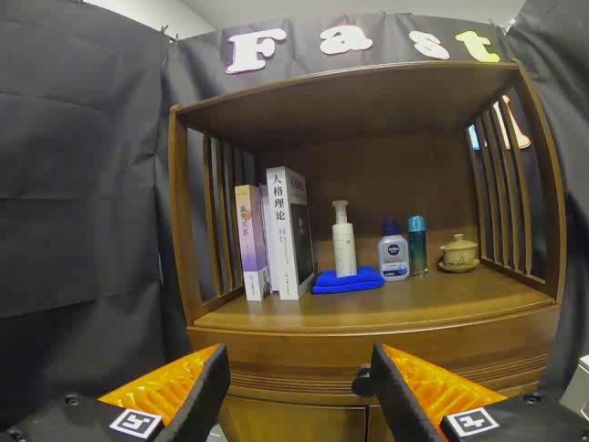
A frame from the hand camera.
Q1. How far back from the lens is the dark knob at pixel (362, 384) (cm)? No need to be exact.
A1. 30

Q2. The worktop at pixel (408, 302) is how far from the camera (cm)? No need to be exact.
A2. 42

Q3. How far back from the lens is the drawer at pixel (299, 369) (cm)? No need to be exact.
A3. 36

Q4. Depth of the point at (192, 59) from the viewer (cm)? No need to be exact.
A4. 119

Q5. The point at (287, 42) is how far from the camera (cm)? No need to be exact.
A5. 117

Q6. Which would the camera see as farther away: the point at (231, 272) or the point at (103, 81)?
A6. point at (103, 81)

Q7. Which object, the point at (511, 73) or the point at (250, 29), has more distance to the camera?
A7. point at (250, 29)

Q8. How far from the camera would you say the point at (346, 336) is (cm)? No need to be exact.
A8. 34

